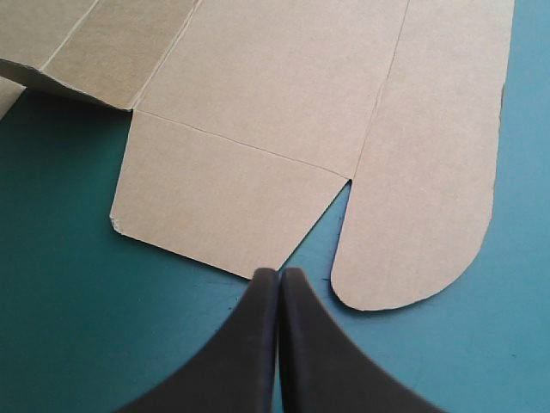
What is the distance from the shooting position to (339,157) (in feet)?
0.94

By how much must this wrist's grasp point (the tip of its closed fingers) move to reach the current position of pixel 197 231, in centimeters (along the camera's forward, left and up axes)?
(13.5, 4.8, 0.5)

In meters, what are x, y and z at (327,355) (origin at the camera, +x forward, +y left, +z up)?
(0.077, -0.010, -0.030)

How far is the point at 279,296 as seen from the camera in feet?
0.33

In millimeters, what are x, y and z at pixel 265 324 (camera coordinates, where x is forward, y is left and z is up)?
(88, 2, -29)

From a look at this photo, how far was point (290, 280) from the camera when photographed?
0.11m

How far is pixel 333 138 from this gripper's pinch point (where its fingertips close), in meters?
0.19

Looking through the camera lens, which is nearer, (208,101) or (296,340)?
(296,340)

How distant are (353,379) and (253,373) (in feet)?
0.05

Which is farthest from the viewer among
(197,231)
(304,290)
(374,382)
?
(197,231)

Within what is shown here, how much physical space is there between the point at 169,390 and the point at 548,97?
339mm

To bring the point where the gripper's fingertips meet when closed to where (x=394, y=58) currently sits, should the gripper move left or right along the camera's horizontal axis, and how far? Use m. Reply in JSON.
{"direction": "right", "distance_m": 0.091}

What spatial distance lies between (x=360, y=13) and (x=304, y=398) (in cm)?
34.1

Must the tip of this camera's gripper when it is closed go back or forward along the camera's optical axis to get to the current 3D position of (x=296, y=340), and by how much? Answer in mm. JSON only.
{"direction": "back", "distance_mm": 40}

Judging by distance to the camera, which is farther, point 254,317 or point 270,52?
point 270,52

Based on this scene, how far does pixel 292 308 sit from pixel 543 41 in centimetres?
34.6

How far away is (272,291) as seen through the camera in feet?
0.34

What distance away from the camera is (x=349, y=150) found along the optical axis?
29.0cm

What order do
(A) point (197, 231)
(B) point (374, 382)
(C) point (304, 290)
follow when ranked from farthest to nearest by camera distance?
(A) point (197, 231), (C) point (304, 290), (B) point (374, 382)

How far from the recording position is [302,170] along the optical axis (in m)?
0.28

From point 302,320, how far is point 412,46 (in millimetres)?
298

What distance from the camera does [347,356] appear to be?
7.7cm

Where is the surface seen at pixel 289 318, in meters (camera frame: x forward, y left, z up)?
(0.092, -0.003, -0.029)

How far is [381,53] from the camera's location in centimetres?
33.0

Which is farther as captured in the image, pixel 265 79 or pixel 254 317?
pixel 265 79

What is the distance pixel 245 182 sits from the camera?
27.8cm

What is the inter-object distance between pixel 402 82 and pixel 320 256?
149mm
